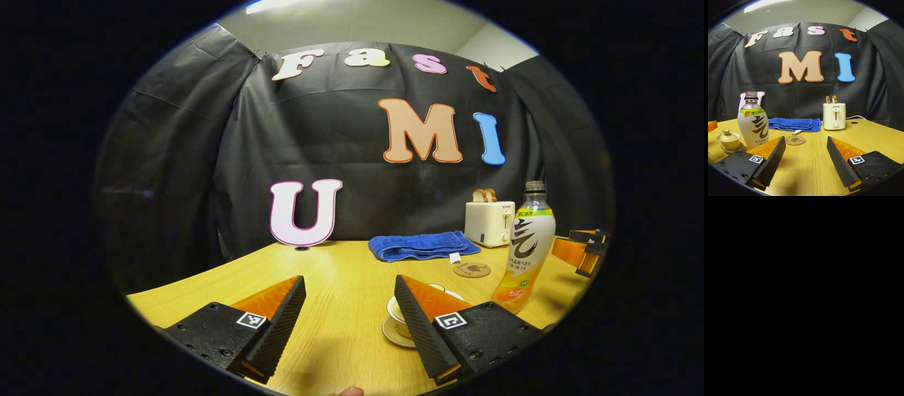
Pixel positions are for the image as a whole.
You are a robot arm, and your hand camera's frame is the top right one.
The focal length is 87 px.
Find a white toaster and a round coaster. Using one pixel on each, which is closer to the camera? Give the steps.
White toaster: pixel (834, 115), depth ≈ 44.4 cm
Round coaster: pixel (795, 140), depth ≈ 35.8 cm
Depths: 35.8 < 44.4
Closer: round coaster
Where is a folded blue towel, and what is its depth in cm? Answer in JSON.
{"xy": [795, 124], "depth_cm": 56.7}
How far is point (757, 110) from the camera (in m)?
0.14
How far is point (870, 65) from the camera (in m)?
0.63
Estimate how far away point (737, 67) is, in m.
0.69
